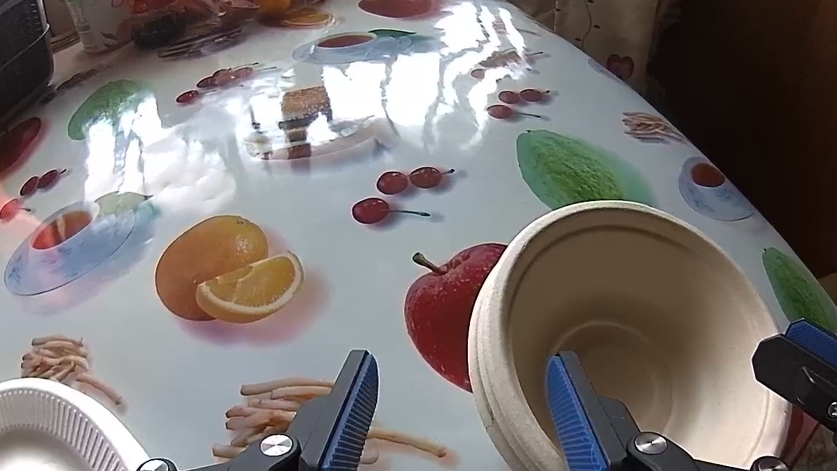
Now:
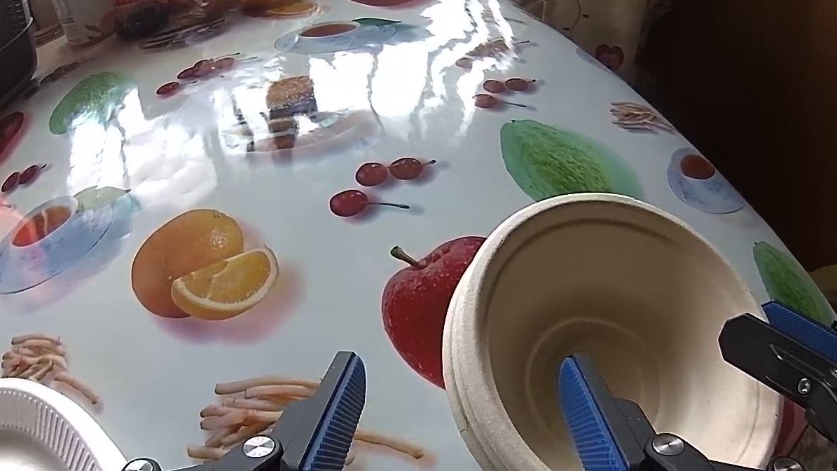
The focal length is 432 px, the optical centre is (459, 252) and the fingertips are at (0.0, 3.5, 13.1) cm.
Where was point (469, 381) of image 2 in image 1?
[495, 378]
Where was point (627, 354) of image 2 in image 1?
[641, 357]
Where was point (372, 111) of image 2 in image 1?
[388, 120]
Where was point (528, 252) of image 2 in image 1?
[548, 258]
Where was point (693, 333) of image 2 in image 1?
[705, 337]
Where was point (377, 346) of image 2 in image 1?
[401, 349]
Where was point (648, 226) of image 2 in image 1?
[662, 233]
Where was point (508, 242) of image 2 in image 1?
[529, 248]
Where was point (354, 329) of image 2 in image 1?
[378, 332]
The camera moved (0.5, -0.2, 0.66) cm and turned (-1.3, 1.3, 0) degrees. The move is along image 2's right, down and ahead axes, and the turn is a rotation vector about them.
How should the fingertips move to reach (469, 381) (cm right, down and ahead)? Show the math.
In image 1: (495, 378)
Lens distortion: small
Corrected for the turn = (495, 378) rotated by (1.3, -1.3, 0) degrees = (485, 367)
Disparity in x = 485 − 469 = 16 px
Pixels from centre = 485 − 459 = 26 px
Depth = (focal length × move right − pixels from centre × move ahead) / disparity = (432 × 0.5 − 26 × 0.66) / 16 = (216 − 17.16) / 16 = 198.84 / 16 = 12.4 cm
Right of the camera = (x − centre x) × depth / focal length = (469 − 459) × 12.4 / 432 = 0.3 cm
Down from the camera = (y − centre y) × depth / focal length = (381 − 252) × 12.4 / 432 = 3.7 cm
From the fingertips = (right, down, depth) − fingertips = (0.3, 3.7, 12.4) − (0.0, 3.5, 13.1) = (0.3, 0.2, -0.7) cm
Between the fingers? yes
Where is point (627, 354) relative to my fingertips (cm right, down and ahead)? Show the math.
In image 1: (641, 357)
Lens distortion: too large to triangulate
Depth by eye ≈ 17.9 cm
Right of the camera ≈ 7.5 cm
Down from the camera ≈ 4.6 cm
From the fingertips = (right, down, depth) − fingertips = (7.5, 4.6, 17.9) − (0.0, 3.5, 13.1) = (7.5, 1.1, 4.8) cm
Between the fingers? no
